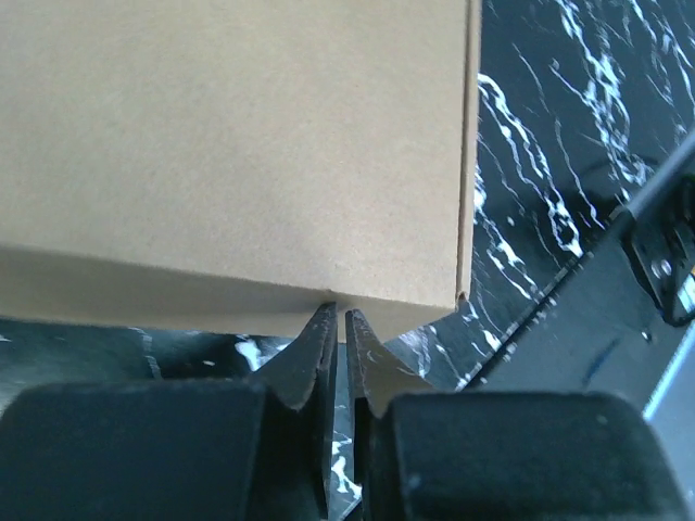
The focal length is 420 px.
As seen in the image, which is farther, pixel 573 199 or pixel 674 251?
pixel 674 251

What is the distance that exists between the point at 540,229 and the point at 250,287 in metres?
0.228

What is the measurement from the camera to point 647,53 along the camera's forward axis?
37.9 centimetres

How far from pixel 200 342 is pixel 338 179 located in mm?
93

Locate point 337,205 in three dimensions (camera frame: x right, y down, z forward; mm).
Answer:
(-4, -18, 128)

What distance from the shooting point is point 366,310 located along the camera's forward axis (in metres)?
0.146

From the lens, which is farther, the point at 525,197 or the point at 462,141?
the point at 525,197

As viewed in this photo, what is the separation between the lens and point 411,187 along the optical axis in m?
0.146

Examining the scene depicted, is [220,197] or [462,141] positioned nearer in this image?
[220,197]

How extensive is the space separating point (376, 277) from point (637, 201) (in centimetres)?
31.1

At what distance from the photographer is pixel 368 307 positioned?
143 mm

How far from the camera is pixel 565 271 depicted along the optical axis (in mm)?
288

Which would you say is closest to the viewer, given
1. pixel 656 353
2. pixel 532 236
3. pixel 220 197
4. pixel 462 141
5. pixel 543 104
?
pixel 220 197

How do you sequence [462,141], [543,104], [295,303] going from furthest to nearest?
[543,104] > [462,141] > [295,303]

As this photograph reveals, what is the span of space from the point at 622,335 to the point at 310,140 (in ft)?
0.959

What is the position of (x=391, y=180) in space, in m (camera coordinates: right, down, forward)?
(0.014, -0.028, 0.141)

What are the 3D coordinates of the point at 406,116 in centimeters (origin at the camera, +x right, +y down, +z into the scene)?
(2.0, -5.2, 14.8)

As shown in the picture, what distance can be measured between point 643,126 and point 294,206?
37.5cm

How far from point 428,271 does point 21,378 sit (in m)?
0.145

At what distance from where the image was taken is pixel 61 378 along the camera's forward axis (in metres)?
0.150

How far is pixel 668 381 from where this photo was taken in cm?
32.7

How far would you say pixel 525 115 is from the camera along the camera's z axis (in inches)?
11.32

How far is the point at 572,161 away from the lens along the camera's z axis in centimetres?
30.7
